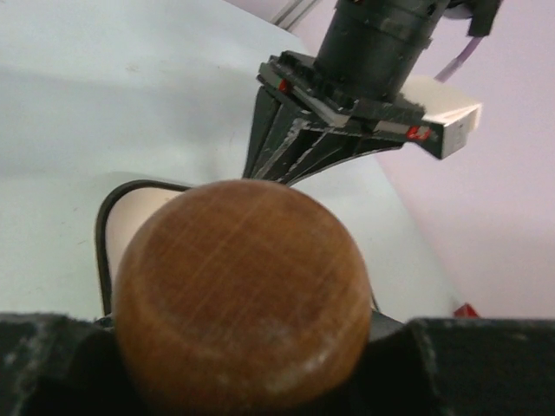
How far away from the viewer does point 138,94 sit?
0.281 meters

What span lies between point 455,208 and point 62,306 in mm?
601

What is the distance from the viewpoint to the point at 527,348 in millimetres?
40

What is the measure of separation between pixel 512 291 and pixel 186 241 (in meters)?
0.665

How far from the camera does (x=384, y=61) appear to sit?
0.216 m

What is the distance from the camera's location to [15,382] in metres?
0.034

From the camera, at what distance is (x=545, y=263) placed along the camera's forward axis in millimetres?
571

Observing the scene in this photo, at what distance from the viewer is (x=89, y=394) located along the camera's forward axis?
0.152 feet

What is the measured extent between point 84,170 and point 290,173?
13.1 centimetres

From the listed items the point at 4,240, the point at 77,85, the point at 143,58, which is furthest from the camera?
the point at 143,58

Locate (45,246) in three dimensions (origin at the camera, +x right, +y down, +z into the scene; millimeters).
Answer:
(-112, 19, 171)

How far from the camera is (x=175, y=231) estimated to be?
2.66 inches

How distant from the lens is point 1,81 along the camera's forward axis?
0.648 feet

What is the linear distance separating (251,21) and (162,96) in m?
0.329

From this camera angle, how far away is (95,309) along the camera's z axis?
174mm

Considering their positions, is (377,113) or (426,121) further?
(426,121)

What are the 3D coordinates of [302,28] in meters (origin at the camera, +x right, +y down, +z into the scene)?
(0.046, -0.342, 0.712)

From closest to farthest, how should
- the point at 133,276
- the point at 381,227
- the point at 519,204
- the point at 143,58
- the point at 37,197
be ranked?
1. the point at 133,276
2. the point at 37,197
3. the point at 143,58
4. the point at 381,227
5. the point at 519,204

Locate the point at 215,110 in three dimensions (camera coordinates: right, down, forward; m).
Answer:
(-0.060, -0.093, 0.353)

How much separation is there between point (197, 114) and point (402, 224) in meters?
0.395

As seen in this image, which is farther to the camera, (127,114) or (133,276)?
(127,114)

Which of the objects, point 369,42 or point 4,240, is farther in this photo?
point 369,42
